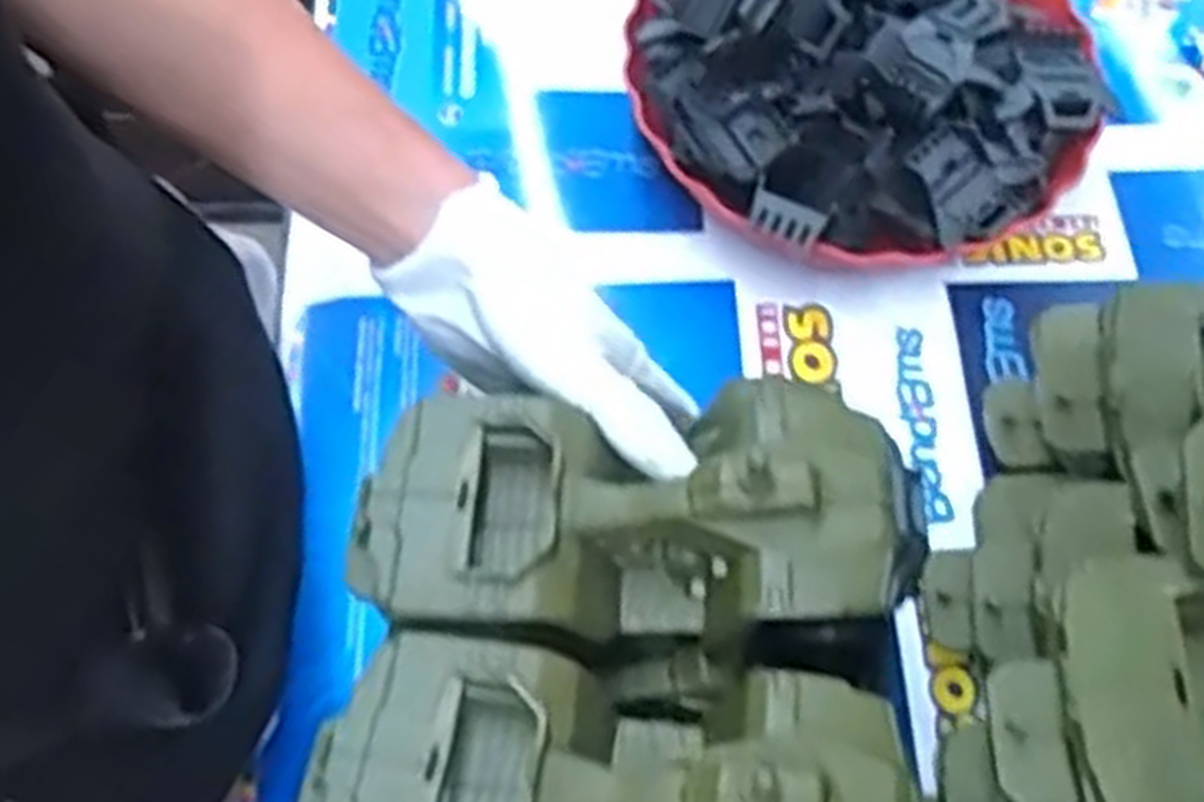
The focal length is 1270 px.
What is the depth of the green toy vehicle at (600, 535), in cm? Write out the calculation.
Opposite edges: (350, 539), (921, 518)
Physical size ≈ 19.7 cm
Size in pixels = √((921 - 350)² + (539 - 518)²) = 571 px
Distance = focal length · physical size / size in pixels = 1270 · 19.7 / 571 = 43.8 cm
